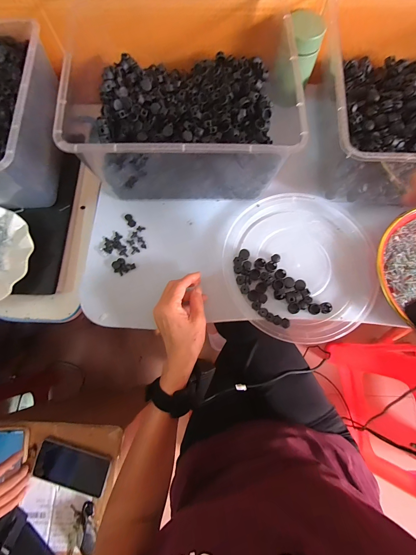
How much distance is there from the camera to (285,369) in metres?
0.455

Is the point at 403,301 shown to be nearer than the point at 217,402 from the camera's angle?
Yes

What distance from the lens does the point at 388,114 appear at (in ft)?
1.278

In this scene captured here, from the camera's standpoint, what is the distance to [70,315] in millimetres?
463

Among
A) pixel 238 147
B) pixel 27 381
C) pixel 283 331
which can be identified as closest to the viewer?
pixel 238 147

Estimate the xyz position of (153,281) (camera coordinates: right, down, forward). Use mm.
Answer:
(-85, 5, 404)

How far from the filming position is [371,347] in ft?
2.951

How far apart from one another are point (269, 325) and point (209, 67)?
0.445 meters

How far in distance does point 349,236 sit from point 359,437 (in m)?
0.738

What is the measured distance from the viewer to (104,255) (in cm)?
41.1

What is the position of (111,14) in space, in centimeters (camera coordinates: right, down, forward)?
(-15.1, -41.1, 40.3)

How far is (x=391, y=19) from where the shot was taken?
409 millimetres

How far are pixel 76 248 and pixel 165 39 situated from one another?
401 millimetres

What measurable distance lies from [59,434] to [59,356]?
1.548ft

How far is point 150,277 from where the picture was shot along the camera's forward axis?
0.405 meters

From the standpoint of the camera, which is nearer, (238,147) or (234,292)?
(238,147)

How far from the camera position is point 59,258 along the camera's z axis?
0.475 metres

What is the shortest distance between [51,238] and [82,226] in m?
0.060

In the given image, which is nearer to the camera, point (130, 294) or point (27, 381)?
point (130, 294)

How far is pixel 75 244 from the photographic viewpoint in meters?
0.494

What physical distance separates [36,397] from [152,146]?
0.988 m

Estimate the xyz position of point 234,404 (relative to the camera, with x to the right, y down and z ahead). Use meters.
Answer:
(0.046, 0.220, 0.451)

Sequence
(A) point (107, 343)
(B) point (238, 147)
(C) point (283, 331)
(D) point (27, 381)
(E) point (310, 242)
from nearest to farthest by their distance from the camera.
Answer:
(B) point (238, 147), (C) point (283, 331), (E) point (310, 242), (D) point (27, 381), (A) point (107, 343)
